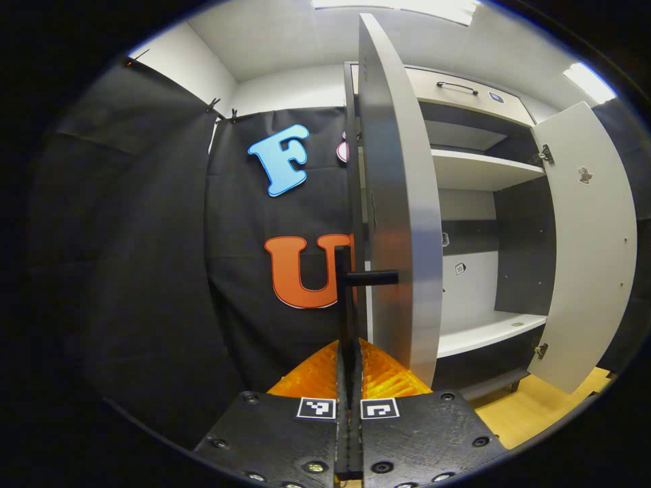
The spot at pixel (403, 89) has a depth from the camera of 95 millimetres.
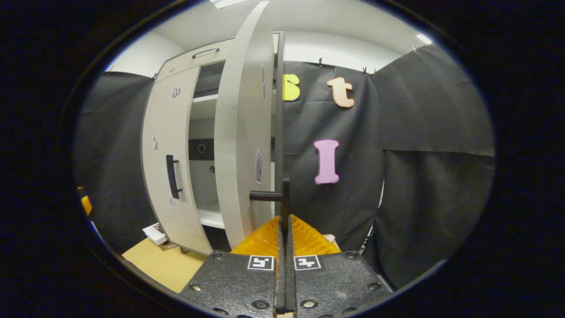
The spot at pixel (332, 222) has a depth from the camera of 917 millimetres.
